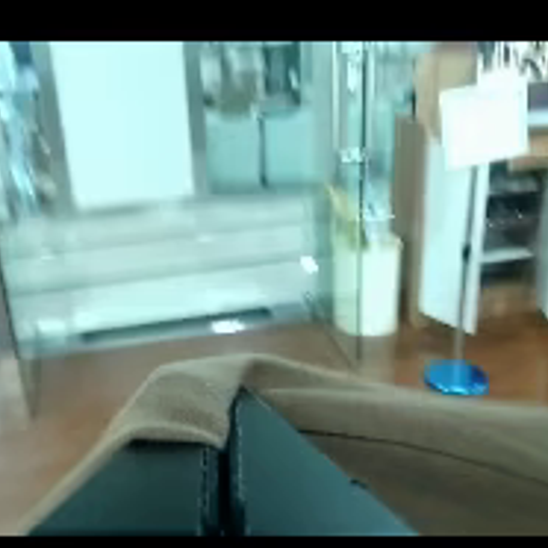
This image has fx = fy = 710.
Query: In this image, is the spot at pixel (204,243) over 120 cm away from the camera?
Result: yep
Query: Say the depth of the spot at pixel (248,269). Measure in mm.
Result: 2794 mm
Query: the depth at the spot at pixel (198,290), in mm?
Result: 2769 mm
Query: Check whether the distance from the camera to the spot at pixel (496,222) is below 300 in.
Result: yep
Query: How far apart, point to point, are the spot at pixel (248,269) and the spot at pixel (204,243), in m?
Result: 0.211 m
